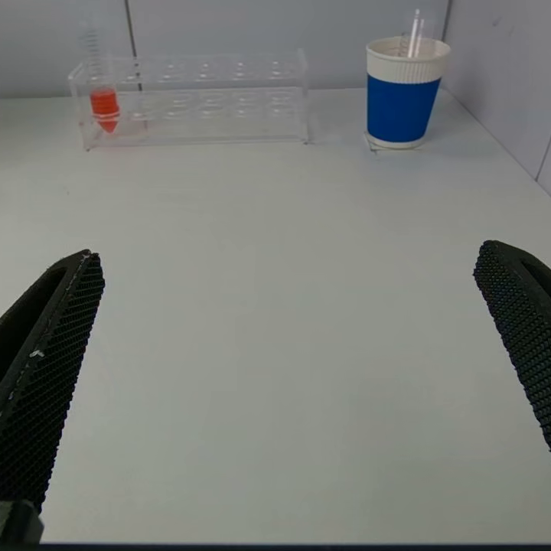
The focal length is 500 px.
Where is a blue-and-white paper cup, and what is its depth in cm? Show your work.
Location: (402, 77)
Opposite edges: (408, 57), (408, 148)
Size in pixels = 148 - 57 = 91 px
Physical size ~ 8.7 cm
Distance = focal length * physical size / size in pixels = 500 * 8.7 / 91 = 47.8 cm
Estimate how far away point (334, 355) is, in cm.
28.7
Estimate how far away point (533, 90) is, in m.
0.44
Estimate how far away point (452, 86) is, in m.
0.62
